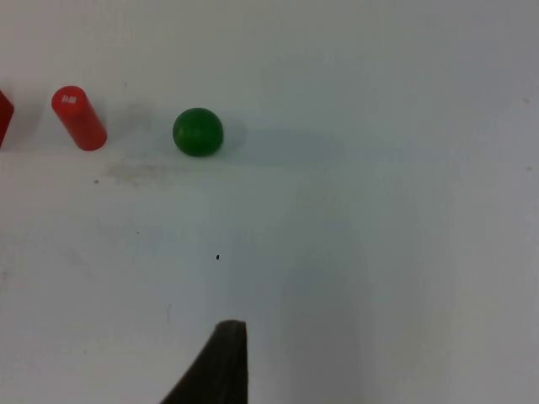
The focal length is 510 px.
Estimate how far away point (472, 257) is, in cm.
42.9
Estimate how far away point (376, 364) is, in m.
0.39
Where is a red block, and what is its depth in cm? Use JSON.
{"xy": [72, 105], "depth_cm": 41.7}
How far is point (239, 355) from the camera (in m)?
0.10
